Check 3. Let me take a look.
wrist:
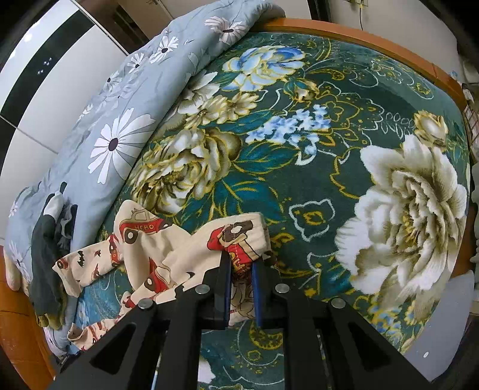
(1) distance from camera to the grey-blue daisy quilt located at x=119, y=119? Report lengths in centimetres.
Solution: 35.4 centimeters
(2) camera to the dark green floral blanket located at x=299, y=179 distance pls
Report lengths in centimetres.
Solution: 22.4 centimeters
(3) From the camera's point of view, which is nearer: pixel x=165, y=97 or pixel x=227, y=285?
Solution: Pixel x=227, y=285
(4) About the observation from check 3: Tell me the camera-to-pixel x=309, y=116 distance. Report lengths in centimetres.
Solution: 24.2 centimeters
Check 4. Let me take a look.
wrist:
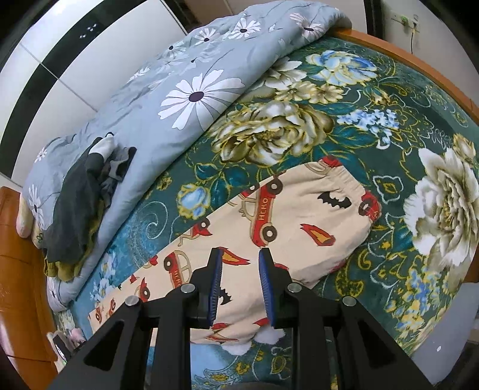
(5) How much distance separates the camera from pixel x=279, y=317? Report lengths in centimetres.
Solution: 6.5 centimeters
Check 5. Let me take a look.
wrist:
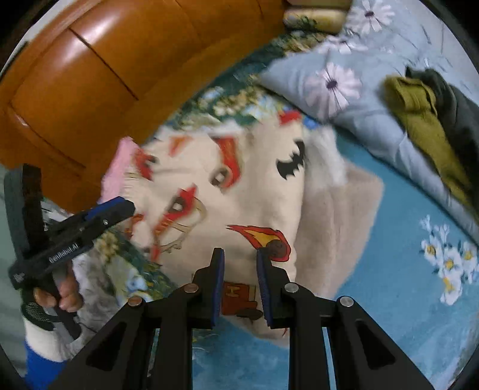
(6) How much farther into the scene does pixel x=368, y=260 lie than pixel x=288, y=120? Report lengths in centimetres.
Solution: 6.0 centimeters
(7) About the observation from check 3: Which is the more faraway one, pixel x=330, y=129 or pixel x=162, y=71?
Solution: Pixel x=162, y=71
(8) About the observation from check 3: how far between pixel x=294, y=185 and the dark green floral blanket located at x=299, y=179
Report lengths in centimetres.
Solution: 1.0 centimeters
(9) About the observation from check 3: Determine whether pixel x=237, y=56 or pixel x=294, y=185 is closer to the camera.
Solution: Pixel x=294, y=185
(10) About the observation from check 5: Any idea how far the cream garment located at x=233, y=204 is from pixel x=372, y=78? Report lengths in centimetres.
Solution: 41.4 centimeters
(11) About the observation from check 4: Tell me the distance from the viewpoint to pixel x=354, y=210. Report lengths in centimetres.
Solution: 20.4 centimeters
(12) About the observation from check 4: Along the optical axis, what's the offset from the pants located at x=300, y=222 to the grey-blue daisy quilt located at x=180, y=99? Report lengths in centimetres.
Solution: 16.0 centimeters
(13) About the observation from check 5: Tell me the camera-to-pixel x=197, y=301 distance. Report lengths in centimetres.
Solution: 7.0 centimeters
